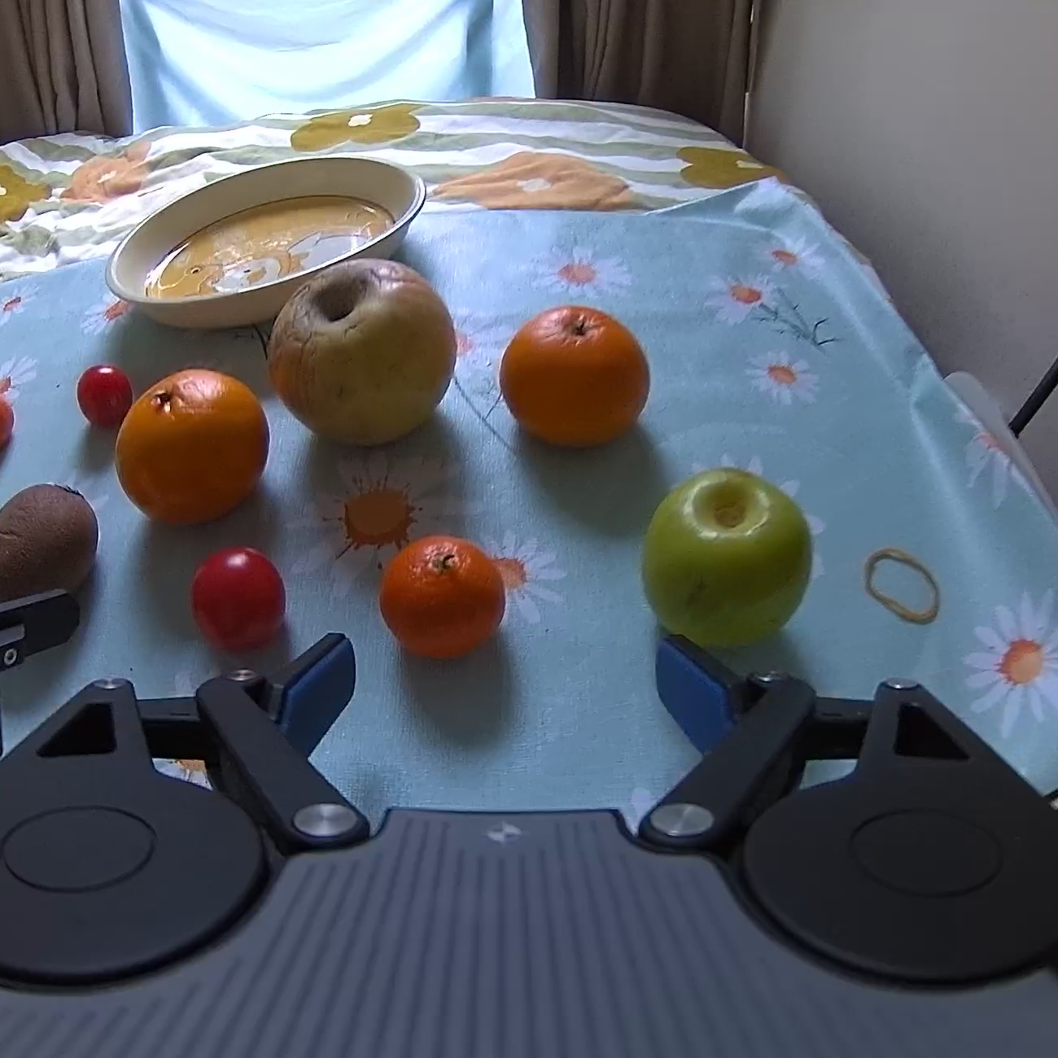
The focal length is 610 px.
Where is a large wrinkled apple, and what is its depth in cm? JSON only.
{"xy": [360, 347], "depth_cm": 19.6}
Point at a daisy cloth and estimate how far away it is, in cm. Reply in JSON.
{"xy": [789, 373], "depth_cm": 27.1}
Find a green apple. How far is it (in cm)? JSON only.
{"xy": [727, 545], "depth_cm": 15.5}
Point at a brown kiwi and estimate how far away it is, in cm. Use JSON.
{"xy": [39, 545], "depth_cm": 17.0}
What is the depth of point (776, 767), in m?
0.07
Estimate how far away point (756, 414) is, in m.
0.25
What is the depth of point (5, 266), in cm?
77.6
